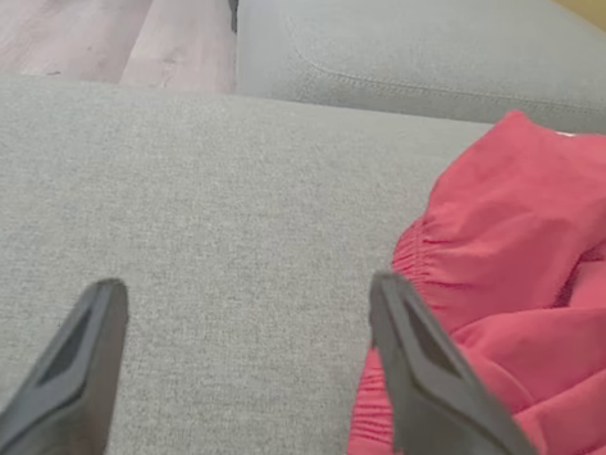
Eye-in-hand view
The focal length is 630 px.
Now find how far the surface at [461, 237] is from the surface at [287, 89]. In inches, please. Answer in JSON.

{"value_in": 20.2}

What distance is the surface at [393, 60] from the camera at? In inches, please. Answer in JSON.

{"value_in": 28.9}

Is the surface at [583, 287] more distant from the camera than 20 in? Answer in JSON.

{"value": false}

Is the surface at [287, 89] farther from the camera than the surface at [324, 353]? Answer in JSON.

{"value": true}

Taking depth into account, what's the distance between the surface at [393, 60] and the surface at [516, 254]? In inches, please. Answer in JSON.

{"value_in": 20.7}

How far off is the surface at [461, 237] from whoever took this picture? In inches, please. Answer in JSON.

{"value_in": 10.3}

